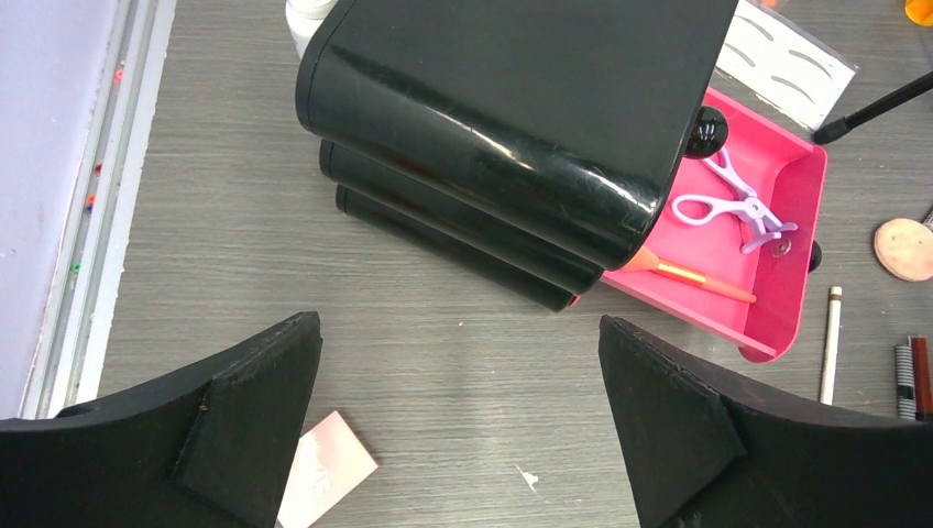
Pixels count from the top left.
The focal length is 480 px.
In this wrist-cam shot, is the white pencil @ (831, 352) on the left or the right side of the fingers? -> right
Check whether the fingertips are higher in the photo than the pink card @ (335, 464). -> yep
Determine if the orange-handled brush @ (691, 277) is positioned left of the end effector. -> nope
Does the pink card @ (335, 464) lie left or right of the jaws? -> left
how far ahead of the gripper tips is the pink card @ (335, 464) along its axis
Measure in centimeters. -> 2.6 centimeters
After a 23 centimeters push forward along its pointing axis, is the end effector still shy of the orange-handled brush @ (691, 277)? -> nope
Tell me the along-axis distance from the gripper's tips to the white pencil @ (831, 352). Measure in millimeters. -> 118 millimeters
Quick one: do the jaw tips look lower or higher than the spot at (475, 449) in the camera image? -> higher
